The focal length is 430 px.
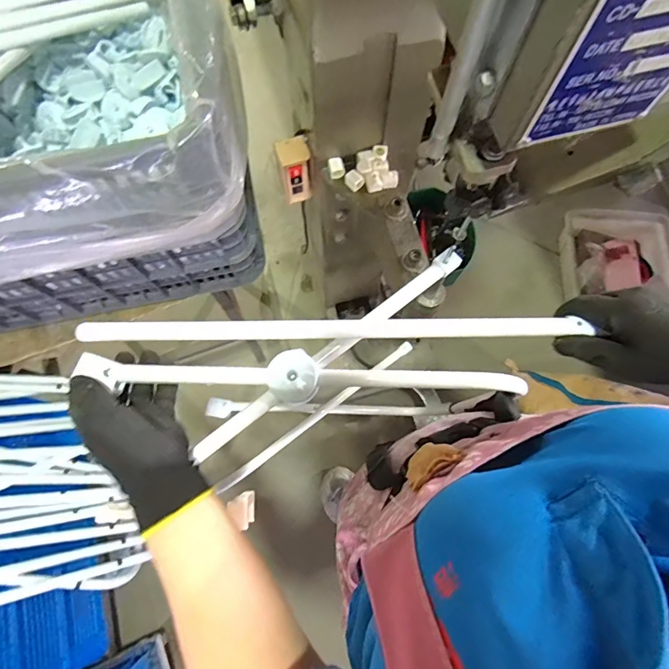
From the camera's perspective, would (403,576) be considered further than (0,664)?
No

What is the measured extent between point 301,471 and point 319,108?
1.094 metres

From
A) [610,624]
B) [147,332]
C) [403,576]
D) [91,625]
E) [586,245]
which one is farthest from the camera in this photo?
[586,245]

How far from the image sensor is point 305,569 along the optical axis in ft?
4.153

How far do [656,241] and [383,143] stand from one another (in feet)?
5.051

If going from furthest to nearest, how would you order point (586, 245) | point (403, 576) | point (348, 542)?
point (586, 245)
point (348, 542)
point (403, 576)

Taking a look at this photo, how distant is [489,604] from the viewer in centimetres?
17.7

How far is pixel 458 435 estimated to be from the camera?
0.418 m

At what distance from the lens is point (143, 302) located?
82.0 centimetres

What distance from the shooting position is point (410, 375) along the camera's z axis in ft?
1.365

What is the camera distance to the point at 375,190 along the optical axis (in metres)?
0.636

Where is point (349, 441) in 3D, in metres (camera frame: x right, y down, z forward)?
(0.050, 0.347, 1.402)

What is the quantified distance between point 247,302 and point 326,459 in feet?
2.042

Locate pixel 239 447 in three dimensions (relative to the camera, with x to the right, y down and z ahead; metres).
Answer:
(-0.322, 0.387, 1.476)

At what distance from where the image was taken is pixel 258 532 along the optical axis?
1256 millimetres

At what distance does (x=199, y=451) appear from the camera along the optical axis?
412 mm

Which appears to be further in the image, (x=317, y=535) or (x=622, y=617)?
(x=317, y=535)

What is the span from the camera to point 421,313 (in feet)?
1.723

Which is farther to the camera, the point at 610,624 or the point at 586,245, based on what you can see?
the point at 586,245

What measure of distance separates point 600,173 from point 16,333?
0.940 m

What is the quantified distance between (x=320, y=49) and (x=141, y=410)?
0.423 metres

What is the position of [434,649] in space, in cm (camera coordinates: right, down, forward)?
(4.3, 13.5, 18.5)

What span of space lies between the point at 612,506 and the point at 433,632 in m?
0.096
